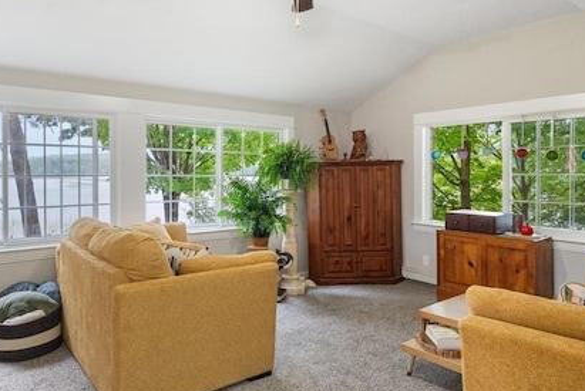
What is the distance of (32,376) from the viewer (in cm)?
258

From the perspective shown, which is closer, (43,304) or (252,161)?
(43,304)

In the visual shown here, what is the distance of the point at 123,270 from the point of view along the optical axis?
2121 mm

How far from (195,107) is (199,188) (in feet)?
2.89

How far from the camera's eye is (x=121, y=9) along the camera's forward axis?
9.06ft

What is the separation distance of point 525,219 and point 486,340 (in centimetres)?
305

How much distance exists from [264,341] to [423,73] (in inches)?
140

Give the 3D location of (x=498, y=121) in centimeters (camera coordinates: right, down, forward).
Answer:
(210, -77, 435)

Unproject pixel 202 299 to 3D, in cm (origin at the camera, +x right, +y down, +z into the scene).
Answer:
(-51, 58, 230)

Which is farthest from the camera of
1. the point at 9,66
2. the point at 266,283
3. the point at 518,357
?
the point at 9,66

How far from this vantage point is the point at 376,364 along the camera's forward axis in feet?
9.44

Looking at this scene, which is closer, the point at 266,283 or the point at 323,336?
the point at 266,283

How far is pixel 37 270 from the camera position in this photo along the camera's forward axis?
10.8 ft

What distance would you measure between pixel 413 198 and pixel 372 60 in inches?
66.0

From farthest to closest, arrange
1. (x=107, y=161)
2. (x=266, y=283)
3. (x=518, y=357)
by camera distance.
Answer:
1. (x=107, y=161)
2. (x=266, y=283)
3. (x=518, y=357)

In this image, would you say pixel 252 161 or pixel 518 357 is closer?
pixel 518 357

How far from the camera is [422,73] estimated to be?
476cm

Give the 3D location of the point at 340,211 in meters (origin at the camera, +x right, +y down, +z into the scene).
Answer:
(0.54, 0.17, 4.82)

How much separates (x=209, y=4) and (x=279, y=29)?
2.34 feet

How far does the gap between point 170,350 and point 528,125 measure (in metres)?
3.86

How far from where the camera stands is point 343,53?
161 inches

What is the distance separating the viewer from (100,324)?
220cm

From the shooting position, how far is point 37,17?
8.57 feet
